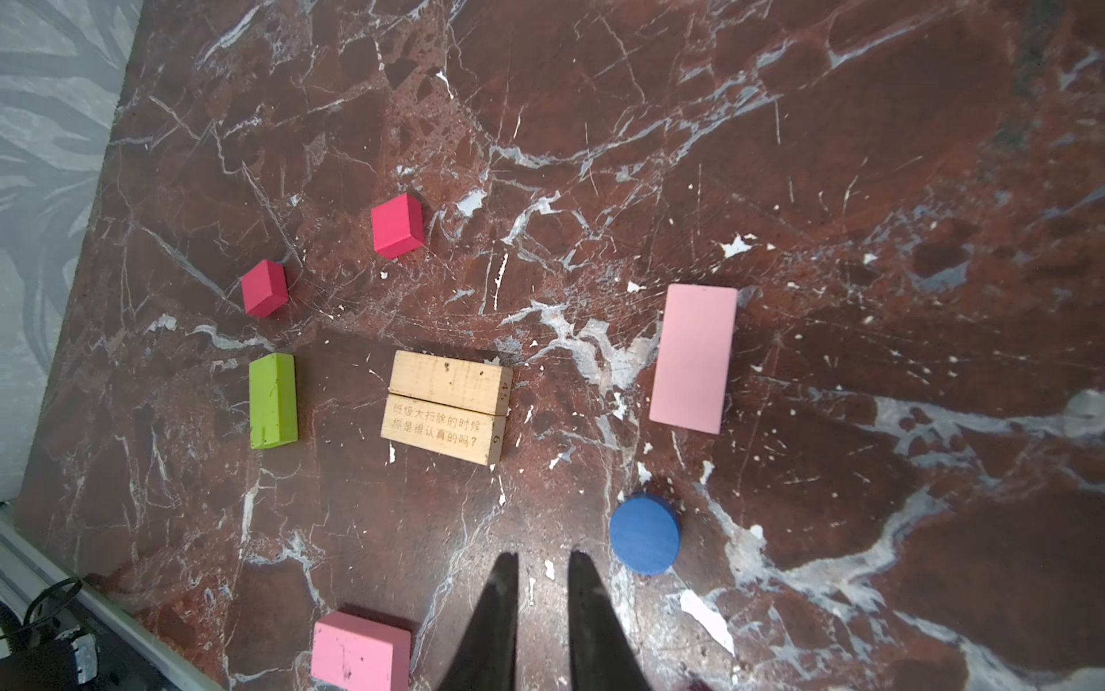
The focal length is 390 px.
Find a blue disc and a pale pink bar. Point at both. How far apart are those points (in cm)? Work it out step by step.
Blue disc: at (646, 533), depth ≈ 17.0 cm
Pale pink bar: at (694, 357), depth ≈ 17.3 cm
Difference across the image ≈ 7.5 cm
Depth difference = 17.3 - 17.0 = 0.3 cm
Total distance = sqrt(difference across the image^2 + depth difference^2) = sqrt(7.5^2 + 0.3^2) = 7.5 cm
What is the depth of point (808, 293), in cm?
17.2
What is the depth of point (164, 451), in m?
0.34
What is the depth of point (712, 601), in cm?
17.1
